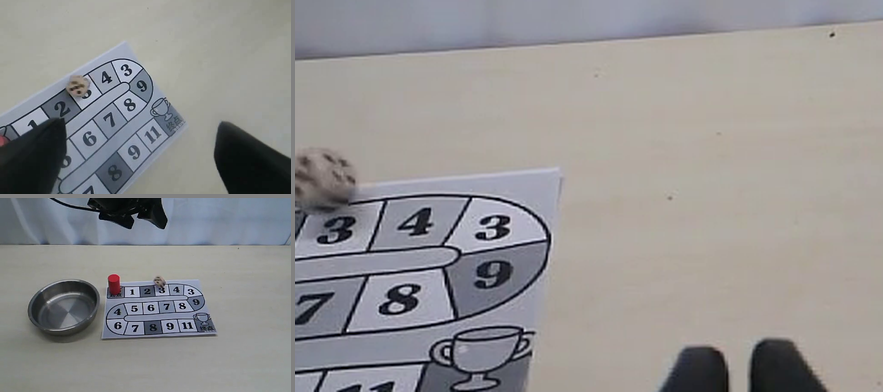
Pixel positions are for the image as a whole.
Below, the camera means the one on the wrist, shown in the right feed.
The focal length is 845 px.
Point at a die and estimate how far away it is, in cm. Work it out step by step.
Location: (320, 177)
Edge pixels: (318, 148), (318, 212)
Apparent span = 212 - 148 = 64 px
Real span ≈ 3.9 cm
Depth = focal length * real span / apparent span = 845 * 3.9 / 64 = 51.5 cm
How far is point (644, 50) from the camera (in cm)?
66.5
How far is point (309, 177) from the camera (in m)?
0.494
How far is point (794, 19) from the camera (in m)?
0.679
